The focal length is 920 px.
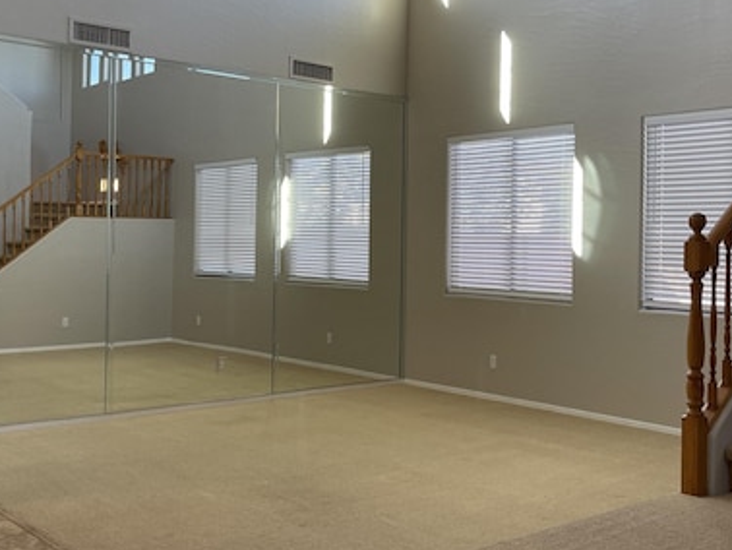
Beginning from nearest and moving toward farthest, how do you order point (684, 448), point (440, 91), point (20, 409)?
point (684, 448), point (20, 409), point (440, 91)

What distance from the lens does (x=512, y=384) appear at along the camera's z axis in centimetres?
774

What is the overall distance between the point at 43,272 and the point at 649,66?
4.61 meters

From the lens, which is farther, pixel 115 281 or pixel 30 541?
pixel 115 281

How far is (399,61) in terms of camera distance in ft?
28.3

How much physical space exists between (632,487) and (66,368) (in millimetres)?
4055

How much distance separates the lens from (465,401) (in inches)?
307

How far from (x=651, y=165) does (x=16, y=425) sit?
4900 mm

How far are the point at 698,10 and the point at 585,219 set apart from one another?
1.72 metres

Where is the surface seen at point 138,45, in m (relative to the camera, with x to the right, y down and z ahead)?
(-1.72, -1.74, 6.95)

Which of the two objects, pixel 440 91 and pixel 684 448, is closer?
pixel 684 448

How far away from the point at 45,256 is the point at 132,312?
80 cm

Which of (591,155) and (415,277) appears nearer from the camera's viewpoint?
(591,155)

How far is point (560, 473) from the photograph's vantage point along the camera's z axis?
537cm

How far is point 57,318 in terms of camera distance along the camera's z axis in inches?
262

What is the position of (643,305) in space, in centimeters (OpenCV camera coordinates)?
(205, 22, 674)

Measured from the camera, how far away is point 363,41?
8.33m

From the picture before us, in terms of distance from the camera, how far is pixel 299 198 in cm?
796

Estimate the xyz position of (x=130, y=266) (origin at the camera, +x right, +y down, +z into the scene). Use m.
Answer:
(-1.77, -0.07, 6.98)

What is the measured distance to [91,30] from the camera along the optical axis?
6.73m

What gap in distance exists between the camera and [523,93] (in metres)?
7.55

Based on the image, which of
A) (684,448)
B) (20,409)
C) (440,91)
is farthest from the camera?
(440,91)

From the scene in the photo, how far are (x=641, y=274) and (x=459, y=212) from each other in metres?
1.98
